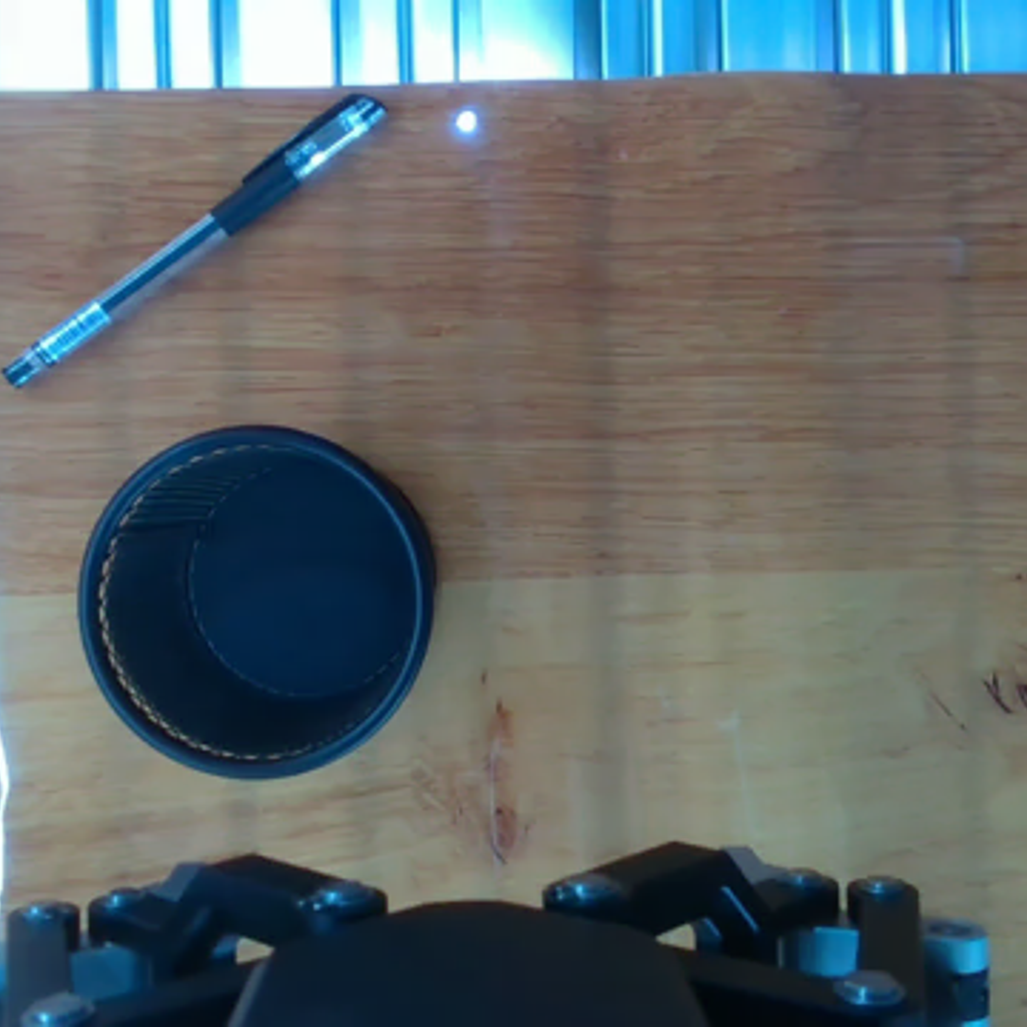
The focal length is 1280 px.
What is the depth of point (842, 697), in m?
0.42
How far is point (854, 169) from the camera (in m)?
0.42
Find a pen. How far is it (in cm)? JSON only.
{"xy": [349, 118], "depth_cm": 41.4}
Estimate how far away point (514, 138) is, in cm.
42.0
